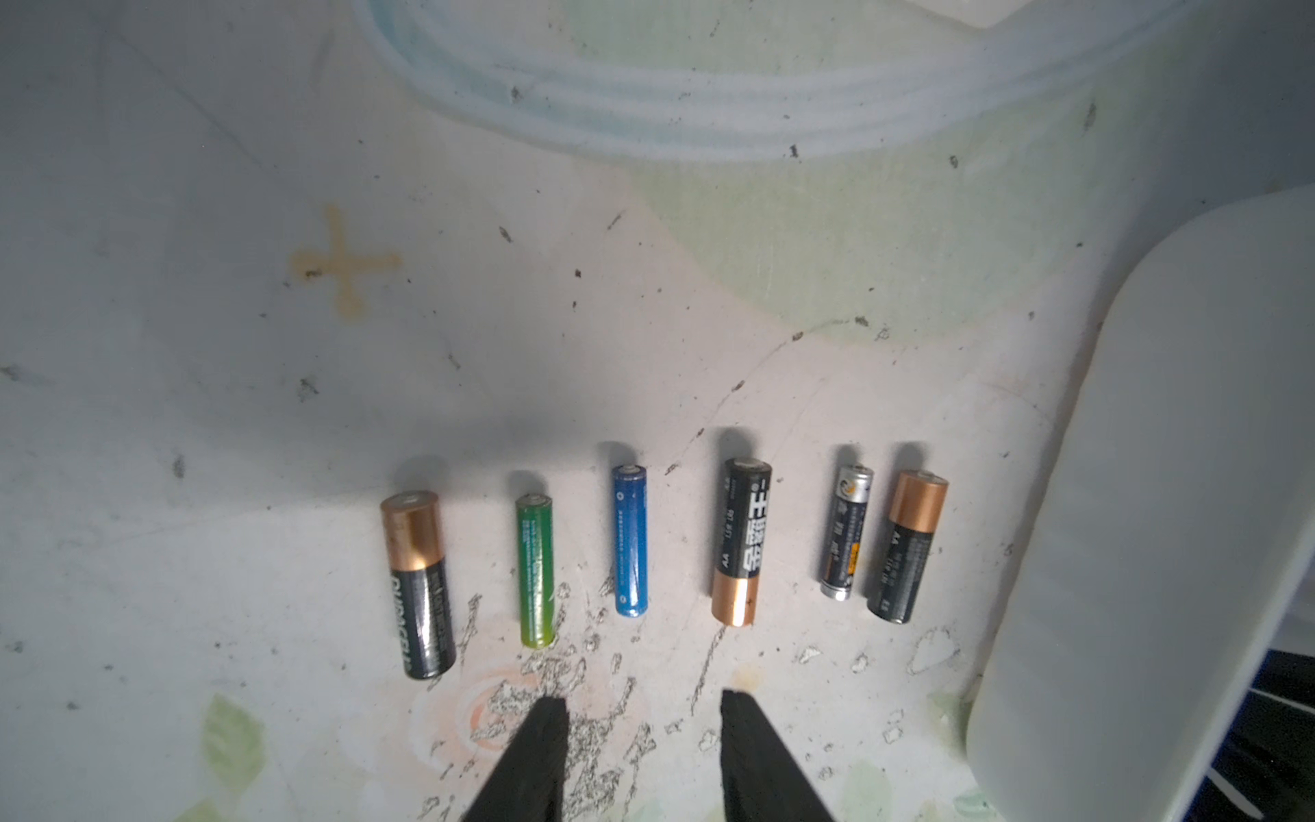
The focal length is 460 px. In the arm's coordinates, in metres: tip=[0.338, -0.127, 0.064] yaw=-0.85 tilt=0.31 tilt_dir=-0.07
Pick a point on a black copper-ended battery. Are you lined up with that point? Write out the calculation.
Black copper-ended battery: pixel (422, 603)
Spot straight below the gripper: (611, 576)
Error right in the picture ~ -0.052 m
Error up in the picture ~ 0.002 m
Picture right, in the arm's axes = (cos(yaw), sin(yaw)) = (cos(-0.85), sin(-0.85)) = (0.660, -0.751)
Picture up, in the arm's axes = (-sin(yaw), cos(yaw)) = (0.751, 0.660)
Move = error right * picture right + error up * picture up = -0.052 * (0.660, -0.751) + 0.002 * (0.751, 0.660) = (-0.033, 0.040) m
New position = tip + move = (0.338, -0.127) + (-0.033, 0.040) = (0.305, -0.087) m
Length of the move = sqrt((-0.033)**2 + 0.040**2) = 0.052 m
Lined up (within 0.02 m)? 0.052 >= 0.02, so no
